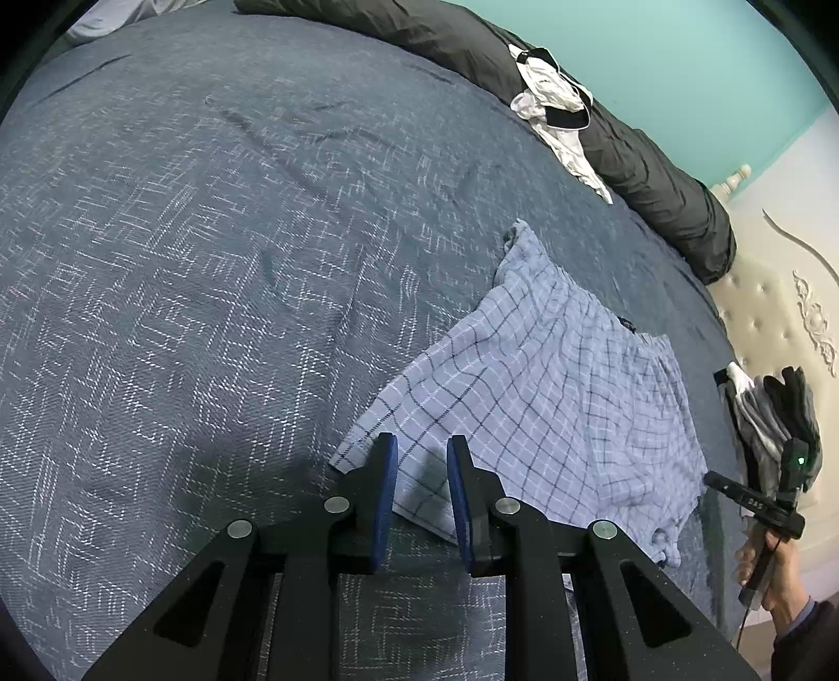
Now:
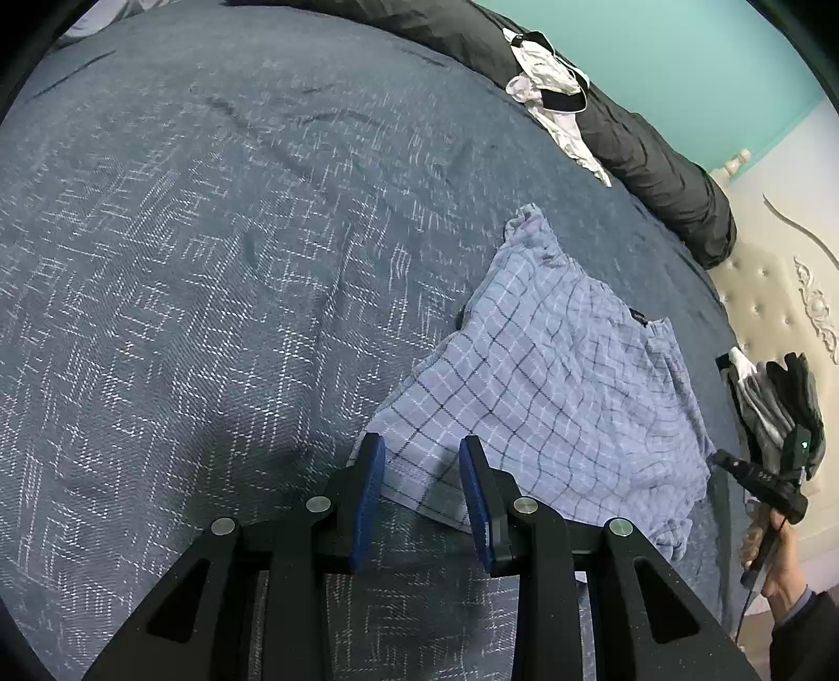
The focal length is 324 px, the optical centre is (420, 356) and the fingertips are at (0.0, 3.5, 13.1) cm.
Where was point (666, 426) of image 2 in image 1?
[656, 438]
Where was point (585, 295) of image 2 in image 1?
[577, 310]
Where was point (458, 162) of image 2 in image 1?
[464, 185]
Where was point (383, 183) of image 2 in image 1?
[393, 205]
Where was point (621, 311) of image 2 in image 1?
[611, 324]
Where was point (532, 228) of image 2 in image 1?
[522, 241]
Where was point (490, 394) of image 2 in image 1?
[482, 409]
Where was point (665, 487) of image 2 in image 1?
[656, 497]
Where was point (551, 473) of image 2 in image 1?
[538, 483]
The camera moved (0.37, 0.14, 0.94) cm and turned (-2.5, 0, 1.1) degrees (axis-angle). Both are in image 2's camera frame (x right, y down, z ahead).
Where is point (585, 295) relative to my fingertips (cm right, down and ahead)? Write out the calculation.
Same point in image 1: (577, 310)
Lens distortion: too large to triangulate
Estimated depth ≈ 23.0 cm
Right of the camera ≈ 13.0 cm
Down from the camera ≈ -4.8 cm
From the fingertips = (right, down, depth) - fingertips = (13.0, -4.8, 23.0) - (0.0, 3.5, 13.1) = (13.0, -8.3, 9.9) cm
Would the fingertips close on that exact spot? no
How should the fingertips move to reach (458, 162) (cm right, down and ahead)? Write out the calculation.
Same point in image 1: (464, 185)
Lens distortion: too large to triangulate
Estimated depth ≈ 24.0 cm
Right of the camera ≈ 3.2 cm
Down from the camera ≈ -16.5 cm
From the fingertips = (right, down, depth) - fingertips = (3.2, -16.5, 24.0) - (0.0, 3.5, 13.1) = (3.2, -20.0, 10.9) cm
Would the fingertips close on that exact spot? no
